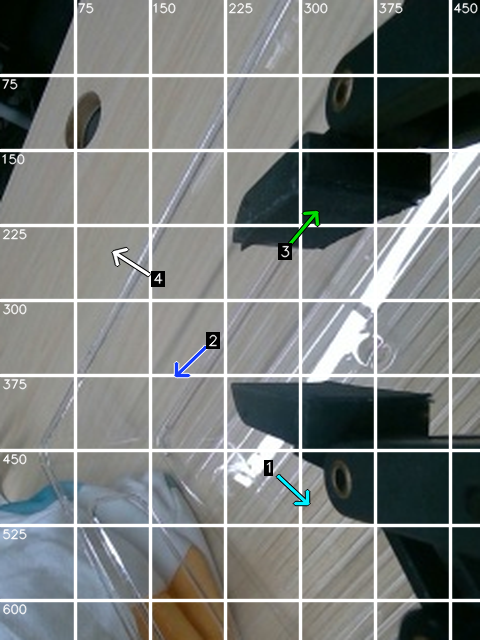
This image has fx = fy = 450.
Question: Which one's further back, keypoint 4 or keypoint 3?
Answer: keypoint 4

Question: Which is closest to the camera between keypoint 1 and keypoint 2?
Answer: keypoint 1

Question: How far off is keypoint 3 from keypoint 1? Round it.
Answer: 6 inches

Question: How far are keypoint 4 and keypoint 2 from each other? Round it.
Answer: 4 inches

